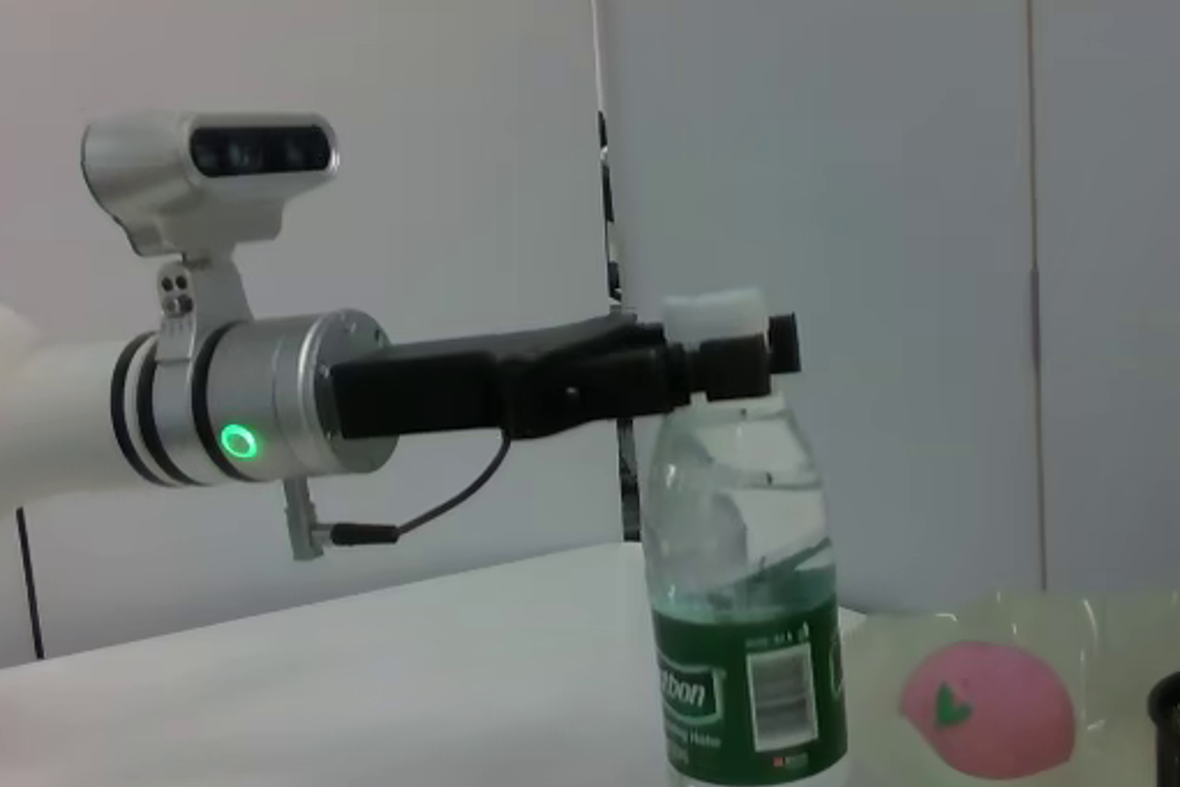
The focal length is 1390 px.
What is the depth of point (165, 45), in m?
0.853
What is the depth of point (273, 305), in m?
0.908
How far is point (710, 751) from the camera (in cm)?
44.7
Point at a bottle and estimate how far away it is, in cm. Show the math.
Location: (737, 552)
Edge pixels: (656, 638), (838, 617)
Apparent size = √((838 - 656)² + (638 - 617)²) = 183 px
True size ≈ 5.9 cm
Depth = focal length × true size / apparent size = 1390 × 5.9 / 183 = 44.8 cm
